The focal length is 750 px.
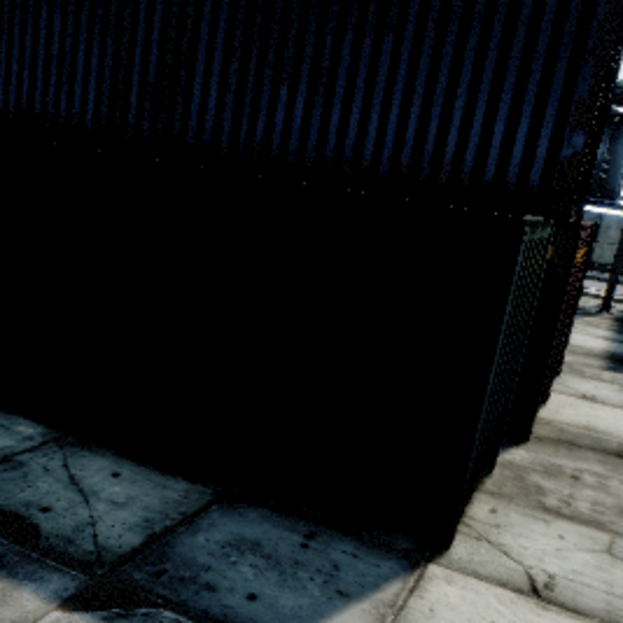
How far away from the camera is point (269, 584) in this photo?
5.67 m

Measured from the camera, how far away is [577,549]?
7332 millimetres

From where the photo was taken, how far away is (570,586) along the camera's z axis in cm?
655

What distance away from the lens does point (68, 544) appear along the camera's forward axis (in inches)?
224

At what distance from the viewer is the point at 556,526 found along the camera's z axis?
7.80 meters

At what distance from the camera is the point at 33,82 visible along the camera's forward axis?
43.6 ft

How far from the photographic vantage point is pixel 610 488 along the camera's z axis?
30.2ft

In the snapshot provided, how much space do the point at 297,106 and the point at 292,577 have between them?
7643 mm

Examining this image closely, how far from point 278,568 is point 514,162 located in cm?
671

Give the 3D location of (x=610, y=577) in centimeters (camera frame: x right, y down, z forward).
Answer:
(268, 244, 687)

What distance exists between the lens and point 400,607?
569 centimetres

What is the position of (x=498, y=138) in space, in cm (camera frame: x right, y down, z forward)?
(245, -227, 1045)

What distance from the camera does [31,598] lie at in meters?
4.91

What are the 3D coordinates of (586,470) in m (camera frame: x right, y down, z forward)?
(3.47, 2.07, 9.75)
